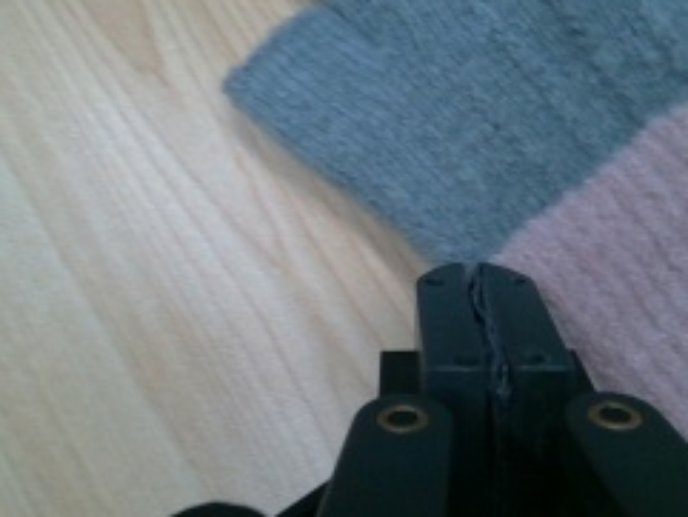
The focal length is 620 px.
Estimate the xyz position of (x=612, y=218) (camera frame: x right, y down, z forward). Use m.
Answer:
(0.040, -0.006, 0.089)

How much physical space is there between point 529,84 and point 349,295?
0.176 feet

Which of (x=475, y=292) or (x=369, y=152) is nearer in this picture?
(x=475, y=292)

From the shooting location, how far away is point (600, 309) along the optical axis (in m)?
0.09

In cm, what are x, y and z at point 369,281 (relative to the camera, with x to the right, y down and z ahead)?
(0.5, 0.5, 12.2)

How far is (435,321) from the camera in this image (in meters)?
0.08

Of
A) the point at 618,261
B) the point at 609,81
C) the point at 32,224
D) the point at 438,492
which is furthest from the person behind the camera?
the point at 32,224

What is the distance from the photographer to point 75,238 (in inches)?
5.43

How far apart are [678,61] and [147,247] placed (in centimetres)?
11.0

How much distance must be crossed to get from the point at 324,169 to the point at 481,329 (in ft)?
0.17

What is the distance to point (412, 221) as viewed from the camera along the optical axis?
11.4 centimetres

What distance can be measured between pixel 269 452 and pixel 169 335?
0.03m

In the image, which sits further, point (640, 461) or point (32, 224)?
point (32, 224)

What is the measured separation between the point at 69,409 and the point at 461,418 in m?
0.09

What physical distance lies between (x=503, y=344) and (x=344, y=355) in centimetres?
4.9

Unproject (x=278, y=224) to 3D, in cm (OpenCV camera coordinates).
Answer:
(-1.3, -0.7, 12.8)

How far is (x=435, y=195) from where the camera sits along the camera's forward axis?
0.11 metres

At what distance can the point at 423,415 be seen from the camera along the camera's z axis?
7.0cm

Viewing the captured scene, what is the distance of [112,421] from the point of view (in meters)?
0.13

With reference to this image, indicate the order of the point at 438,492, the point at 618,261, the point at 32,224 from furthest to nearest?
the point at 32,224
the point at 618,261
the point at 438,492

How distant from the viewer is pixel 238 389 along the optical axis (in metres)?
0.12

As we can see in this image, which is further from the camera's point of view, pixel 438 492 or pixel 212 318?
pixel 212 318

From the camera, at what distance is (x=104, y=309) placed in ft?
0.44
